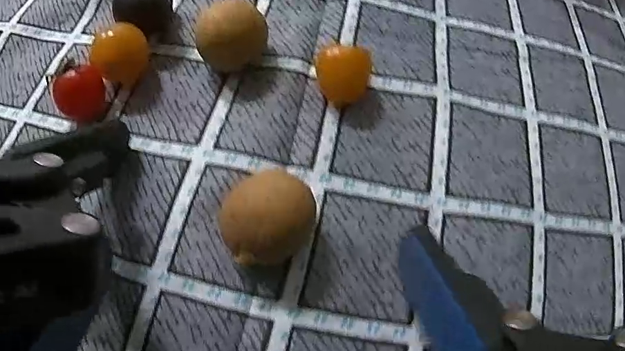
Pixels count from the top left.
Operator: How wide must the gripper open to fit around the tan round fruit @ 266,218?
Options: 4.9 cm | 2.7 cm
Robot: 2.7 cm
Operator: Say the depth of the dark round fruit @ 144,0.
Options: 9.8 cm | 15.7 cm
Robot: 15.7 cm
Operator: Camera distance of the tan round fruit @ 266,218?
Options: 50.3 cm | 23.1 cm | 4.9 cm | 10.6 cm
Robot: 10.6 cm
